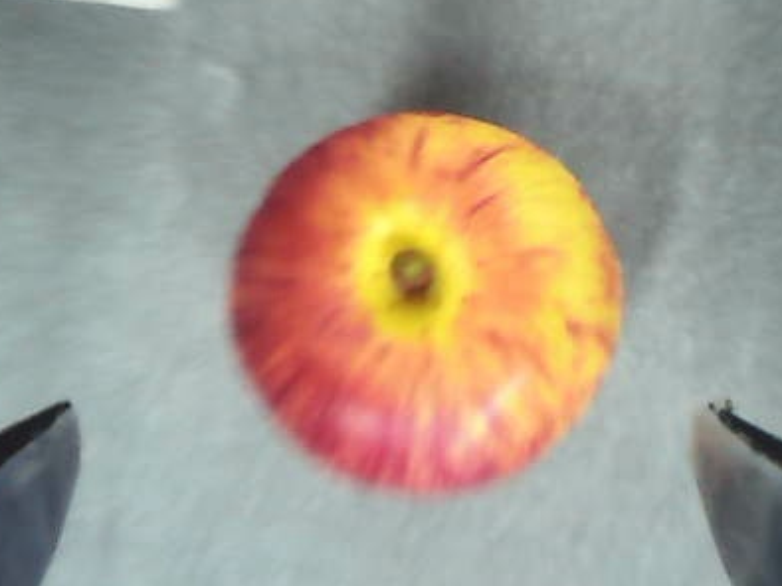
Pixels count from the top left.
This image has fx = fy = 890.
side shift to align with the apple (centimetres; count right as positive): 0.6
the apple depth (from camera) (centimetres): 15.6
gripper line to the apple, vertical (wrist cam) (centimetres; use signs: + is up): 1.0
